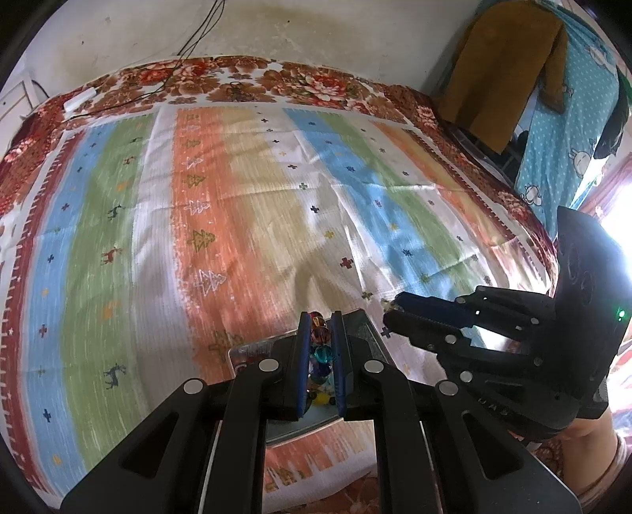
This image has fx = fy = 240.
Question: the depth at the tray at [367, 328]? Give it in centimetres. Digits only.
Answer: 23.7

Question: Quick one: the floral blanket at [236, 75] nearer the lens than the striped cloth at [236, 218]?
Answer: nope

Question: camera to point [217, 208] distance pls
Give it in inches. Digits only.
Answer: 13.7

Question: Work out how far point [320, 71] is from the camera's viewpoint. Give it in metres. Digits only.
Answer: 0.800

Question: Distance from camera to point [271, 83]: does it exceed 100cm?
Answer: nope

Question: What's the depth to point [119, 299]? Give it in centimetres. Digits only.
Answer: 21.6

